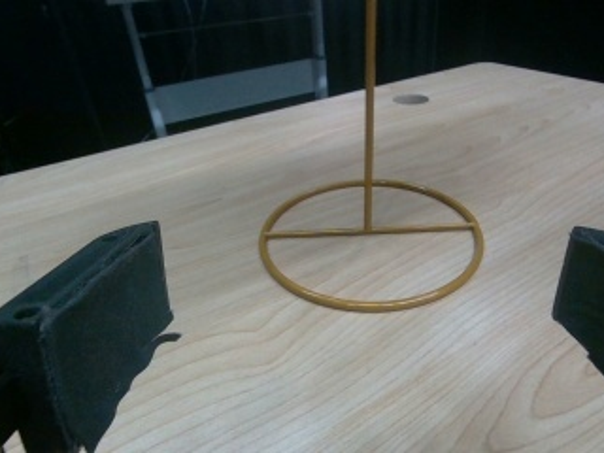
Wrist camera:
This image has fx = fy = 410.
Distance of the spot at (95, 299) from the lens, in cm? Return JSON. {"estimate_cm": 6.7}
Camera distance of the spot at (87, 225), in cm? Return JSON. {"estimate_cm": 35.1}
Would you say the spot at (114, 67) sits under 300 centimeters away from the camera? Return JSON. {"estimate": true}
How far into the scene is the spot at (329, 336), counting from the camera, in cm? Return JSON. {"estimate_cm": 22.4}
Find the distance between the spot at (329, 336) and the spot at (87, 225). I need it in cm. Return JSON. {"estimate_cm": 24.0}
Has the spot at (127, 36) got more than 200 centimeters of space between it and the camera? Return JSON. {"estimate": false}
